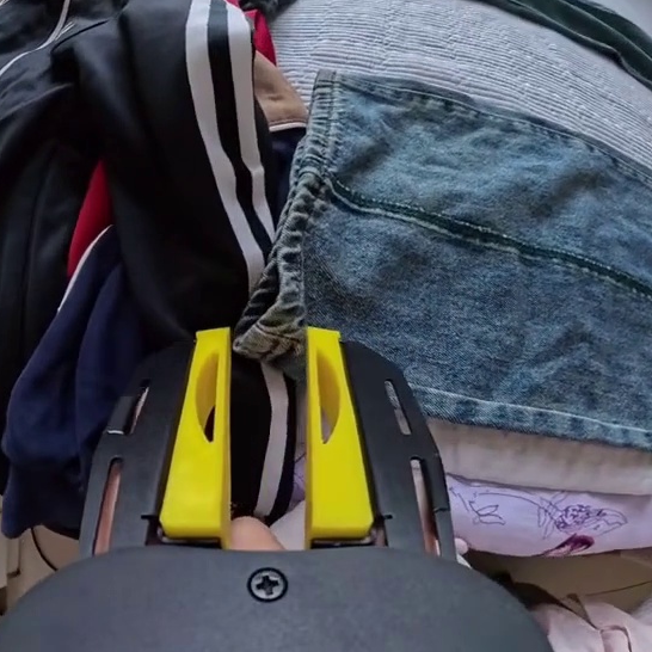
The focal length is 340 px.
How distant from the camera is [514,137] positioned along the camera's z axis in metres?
0.243

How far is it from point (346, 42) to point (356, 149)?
193 mm

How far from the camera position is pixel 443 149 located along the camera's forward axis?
0.239m

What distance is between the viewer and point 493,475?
215mm

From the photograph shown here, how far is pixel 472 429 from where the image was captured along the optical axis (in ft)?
0.697

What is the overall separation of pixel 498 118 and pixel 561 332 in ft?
0.619

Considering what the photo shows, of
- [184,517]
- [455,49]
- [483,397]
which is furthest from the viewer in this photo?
[455,49]

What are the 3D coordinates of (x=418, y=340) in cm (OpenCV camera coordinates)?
(6.0, 0.9, 21.3)

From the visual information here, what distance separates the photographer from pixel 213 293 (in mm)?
176

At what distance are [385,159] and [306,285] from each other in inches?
4.66

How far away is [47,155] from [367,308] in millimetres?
228

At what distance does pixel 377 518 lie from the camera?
0.065 m

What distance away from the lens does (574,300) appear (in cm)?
21.6

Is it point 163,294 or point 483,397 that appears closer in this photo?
point 163,294

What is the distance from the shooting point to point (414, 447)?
0.268 feet

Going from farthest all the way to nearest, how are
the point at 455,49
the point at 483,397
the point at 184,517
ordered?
the point at 455,49
the point at 483,397
the point at 184,517

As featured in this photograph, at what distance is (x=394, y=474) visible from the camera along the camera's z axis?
0.244 ft

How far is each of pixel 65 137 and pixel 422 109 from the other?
0.888 feet

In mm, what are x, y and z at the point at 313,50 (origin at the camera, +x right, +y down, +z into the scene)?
(-2, -284, 279)

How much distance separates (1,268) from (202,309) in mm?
131

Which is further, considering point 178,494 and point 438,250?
point 438,250

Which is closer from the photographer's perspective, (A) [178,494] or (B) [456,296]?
(A) [178,494]

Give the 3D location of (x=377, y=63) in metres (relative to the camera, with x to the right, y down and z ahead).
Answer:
(0.061, -0.259, 0.276)
